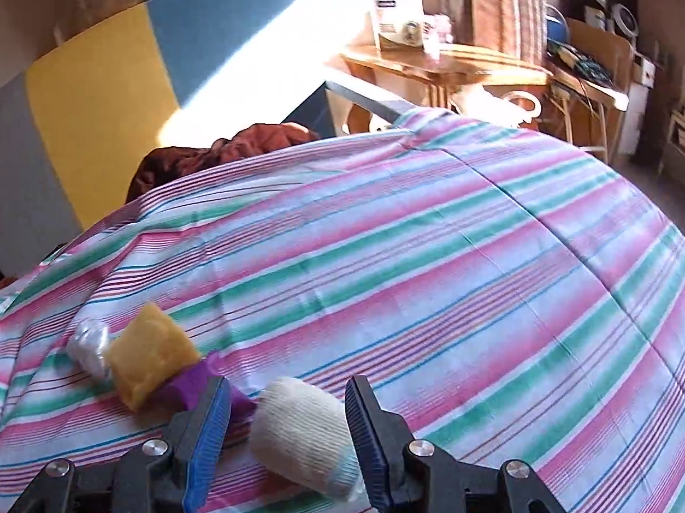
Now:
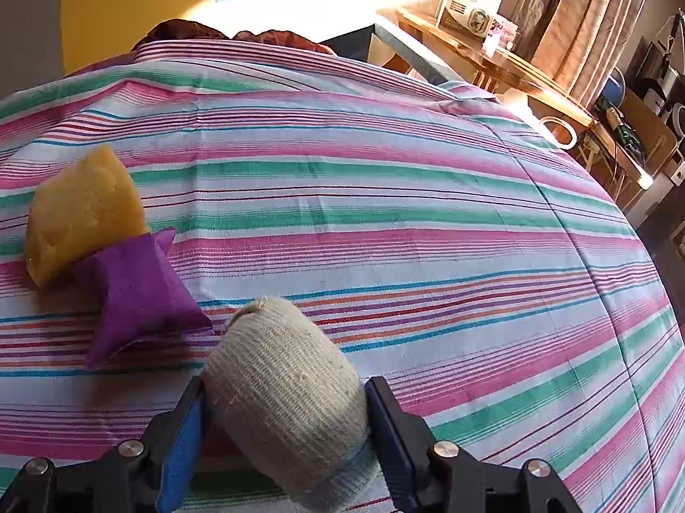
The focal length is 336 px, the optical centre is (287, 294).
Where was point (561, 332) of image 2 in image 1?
[543, 315]
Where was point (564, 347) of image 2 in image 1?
[548, 327]
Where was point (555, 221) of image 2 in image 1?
[522, 213]
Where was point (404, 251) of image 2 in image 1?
[387, 307]
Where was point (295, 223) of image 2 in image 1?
[301, 316]
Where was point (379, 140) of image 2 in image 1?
[350, 216]
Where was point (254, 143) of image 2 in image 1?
[255, 260]
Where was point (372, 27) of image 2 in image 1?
[324, 84]
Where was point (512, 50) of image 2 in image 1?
[454, 41]
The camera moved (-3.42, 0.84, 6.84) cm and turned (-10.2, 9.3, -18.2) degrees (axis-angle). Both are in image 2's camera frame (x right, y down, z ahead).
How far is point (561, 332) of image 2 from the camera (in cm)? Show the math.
In image 1: (543, 315)
Lens distortion: too large to triangulate
Depth ≈ 17.7 cm
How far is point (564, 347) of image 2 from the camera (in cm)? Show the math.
In image 1: (548, 327)
Lens distortion: too large to triangulate
Depth ≈ 17.1 cm
